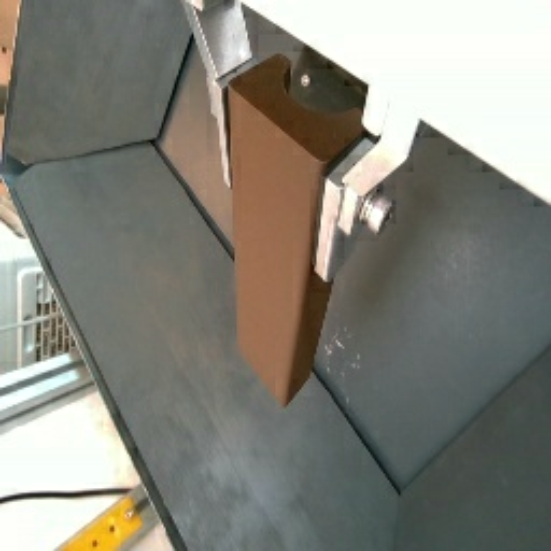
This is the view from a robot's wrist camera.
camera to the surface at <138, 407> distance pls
40.1 cm
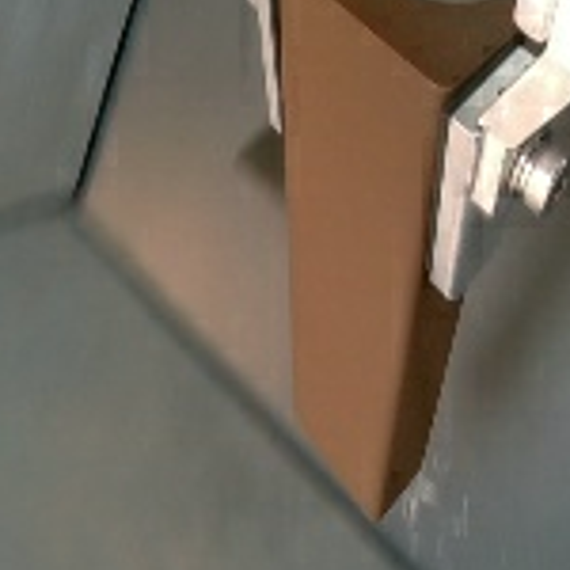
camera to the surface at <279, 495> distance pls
40.6 cm
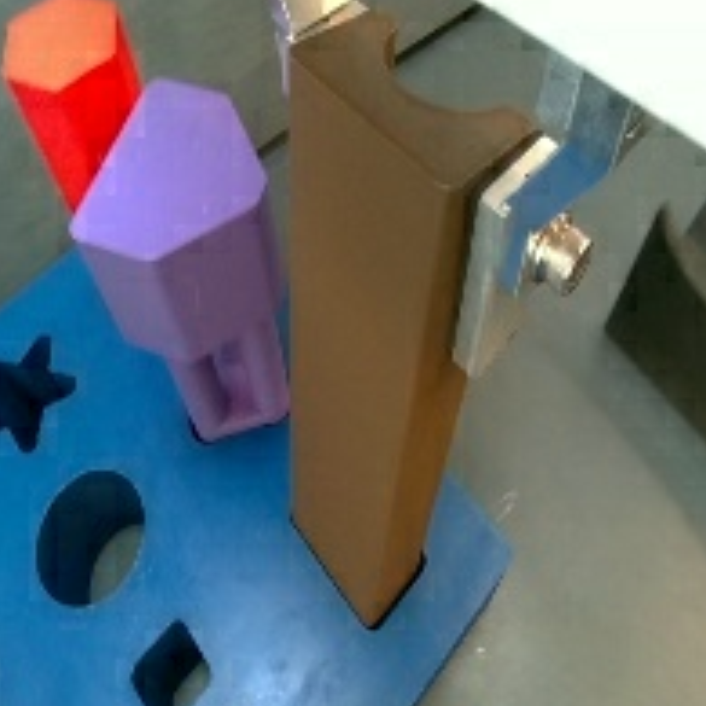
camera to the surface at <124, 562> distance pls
27.5 cm
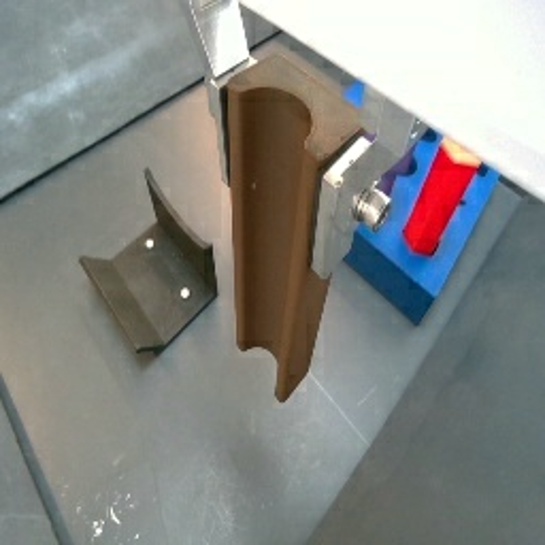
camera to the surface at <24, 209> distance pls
45.3 cm
